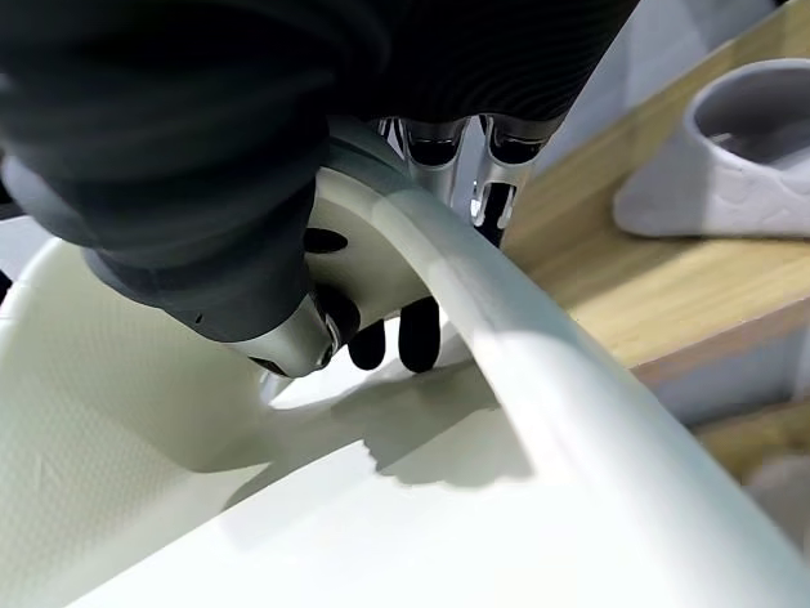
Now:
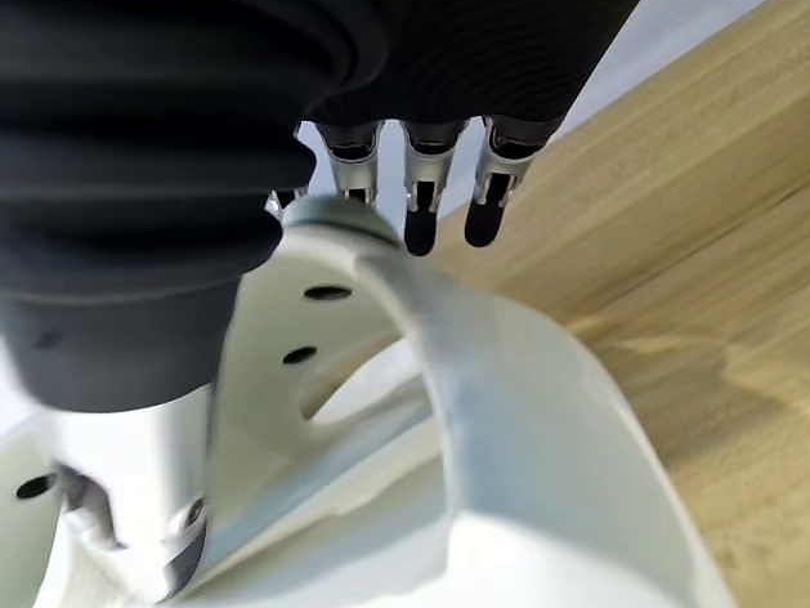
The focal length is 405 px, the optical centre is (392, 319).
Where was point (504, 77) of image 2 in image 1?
on the gripper
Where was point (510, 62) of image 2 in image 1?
on the gripper
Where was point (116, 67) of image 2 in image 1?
on the gripper
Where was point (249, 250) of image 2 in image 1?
on the gripper
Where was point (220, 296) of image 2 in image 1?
on the gripper
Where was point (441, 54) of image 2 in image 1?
on the gripper
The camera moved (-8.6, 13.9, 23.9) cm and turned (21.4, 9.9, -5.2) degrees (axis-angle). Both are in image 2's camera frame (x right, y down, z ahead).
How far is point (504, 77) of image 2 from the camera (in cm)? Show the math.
In image 1: it moves with the camera, so can't triangulate
Estimated depth ≈ 7.4 cm
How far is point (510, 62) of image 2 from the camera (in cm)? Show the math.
In image 1: it moves with the camera, so can't triangulate
Estimated depth ≈ 7.0 cm
